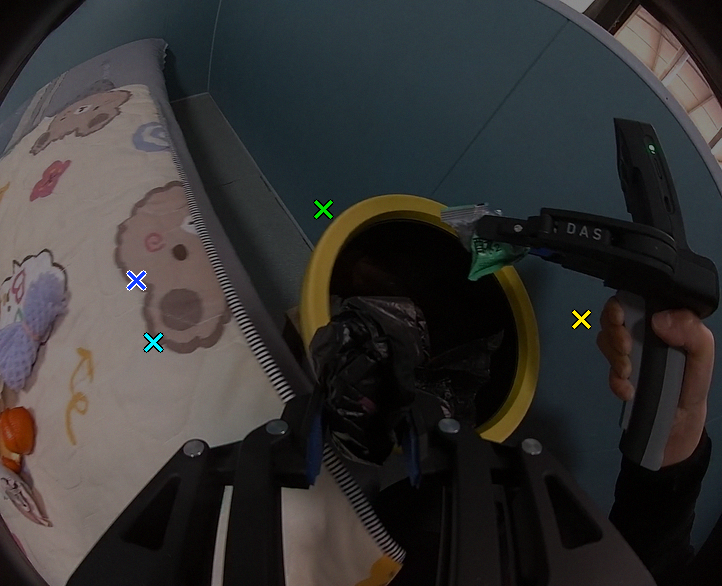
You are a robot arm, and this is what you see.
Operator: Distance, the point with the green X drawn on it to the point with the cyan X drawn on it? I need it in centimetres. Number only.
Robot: 63.3
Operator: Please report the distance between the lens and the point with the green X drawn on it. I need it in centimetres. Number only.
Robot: 72.7
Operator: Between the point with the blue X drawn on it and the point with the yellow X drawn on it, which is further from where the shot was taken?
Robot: point with the yellow X drawn on it
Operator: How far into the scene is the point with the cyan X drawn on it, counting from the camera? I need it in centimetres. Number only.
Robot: 17.0
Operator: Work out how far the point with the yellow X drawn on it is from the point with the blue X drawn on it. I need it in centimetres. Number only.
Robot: 54.2
